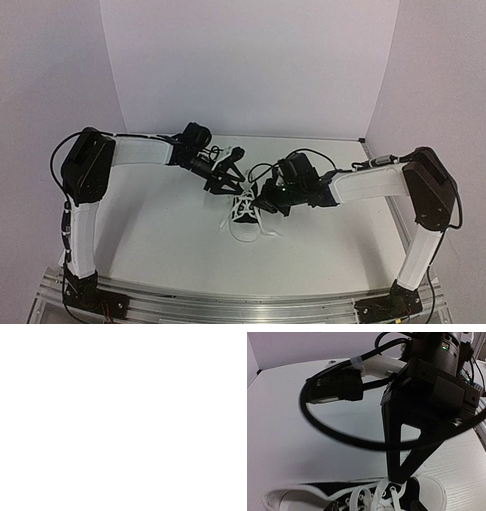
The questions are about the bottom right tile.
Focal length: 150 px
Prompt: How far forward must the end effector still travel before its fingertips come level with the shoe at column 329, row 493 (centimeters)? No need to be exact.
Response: 4

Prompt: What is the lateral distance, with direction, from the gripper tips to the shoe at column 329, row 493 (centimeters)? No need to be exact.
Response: left: 5

